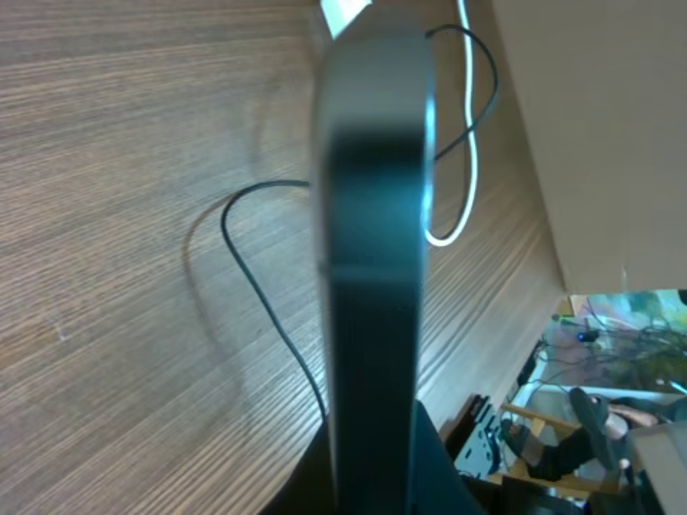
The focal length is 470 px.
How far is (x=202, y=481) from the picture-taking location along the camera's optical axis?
35.0 cm

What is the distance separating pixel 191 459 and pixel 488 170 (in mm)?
556

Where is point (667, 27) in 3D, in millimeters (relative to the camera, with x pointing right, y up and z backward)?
(453, 322, -609)

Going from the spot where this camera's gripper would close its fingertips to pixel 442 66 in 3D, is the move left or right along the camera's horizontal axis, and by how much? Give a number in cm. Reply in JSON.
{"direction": "right", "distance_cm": 12.9}

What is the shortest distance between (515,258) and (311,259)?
42.9 centimetres

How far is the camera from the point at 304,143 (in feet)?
1.454

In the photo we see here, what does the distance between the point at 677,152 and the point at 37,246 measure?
0.809 metres

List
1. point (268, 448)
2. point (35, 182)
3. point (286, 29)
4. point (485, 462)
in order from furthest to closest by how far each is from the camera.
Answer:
point (485, 462) → point (286, 29) → point (268, 448) → point (35, 182)

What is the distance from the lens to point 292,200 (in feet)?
1.408

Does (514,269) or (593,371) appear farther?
(593,371)

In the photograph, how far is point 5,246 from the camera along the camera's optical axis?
0.924ft

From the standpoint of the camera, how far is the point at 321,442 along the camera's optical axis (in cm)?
7.2

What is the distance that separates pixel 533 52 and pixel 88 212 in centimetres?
69.9

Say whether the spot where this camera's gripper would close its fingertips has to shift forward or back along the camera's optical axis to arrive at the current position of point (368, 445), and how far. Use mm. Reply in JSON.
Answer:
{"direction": "back", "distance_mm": 39}

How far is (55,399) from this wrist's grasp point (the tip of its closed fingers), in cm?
27.2

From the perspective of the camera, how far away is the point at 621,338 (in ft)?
6.950

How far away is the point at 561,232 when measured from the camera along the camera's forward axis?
2.751 ft

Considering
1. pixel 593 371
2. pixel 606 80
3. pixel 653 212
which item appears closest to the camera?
pixel 606 80

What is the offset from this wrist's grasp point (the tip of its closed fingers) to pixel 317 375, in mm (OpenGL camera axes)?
(-30, -75, -336)

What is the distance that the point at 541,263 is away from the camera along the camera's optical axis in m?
0.807

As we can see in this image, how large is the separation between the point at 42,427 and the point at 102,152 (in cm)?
17.6

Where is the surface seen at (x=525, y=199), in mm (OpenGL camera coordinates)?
(315, 100, -776)

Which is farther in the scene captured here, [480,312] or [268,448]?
[480,312]

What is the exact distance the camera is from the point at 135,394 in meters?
0.323

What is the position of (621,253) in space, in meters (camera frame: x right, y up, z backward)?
(0.499, 0.007, -0.791)

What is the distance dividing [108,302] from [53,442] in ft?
0.289

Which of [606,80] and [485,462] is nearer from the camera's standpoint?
[485,462]
